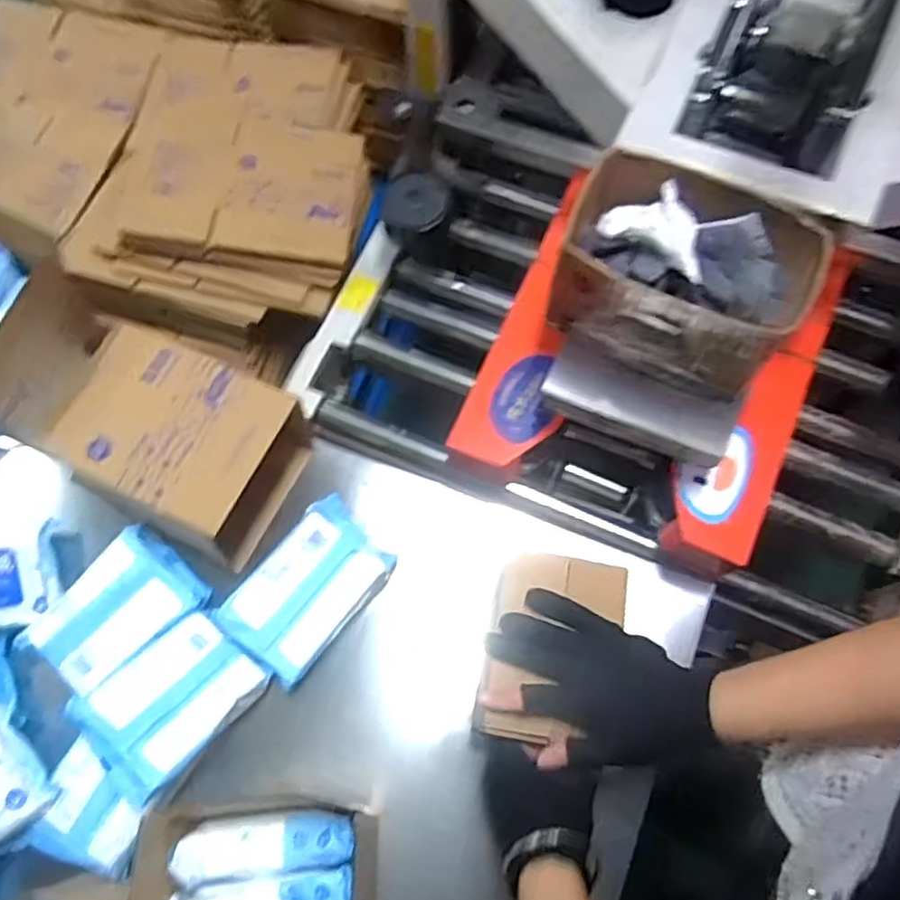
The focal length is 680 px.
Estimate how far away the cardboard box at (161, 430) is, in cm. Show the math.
Opposite edges: (83, 379), (286, 494)
Real size ~ 22.9 cm
Size in pixels = sqrt((286 - 83)**2 + (494 - 379)**2) = 233 px
Depth = focal length * real size / size in pixels = 680 * 22.9 / 233 = 66.8 cm
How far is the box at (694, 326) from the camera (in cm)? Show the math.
Opposite edges: (569, 224), (806, 318)
Real size ~ 21.2 cm
Size in pixels = sqrt((806 - 569)**2 + (318 - 224)**2) = 255 px
Depth = focal length * real size / size in pixels = 680 * 21.2 / 255 = 56.5 cm
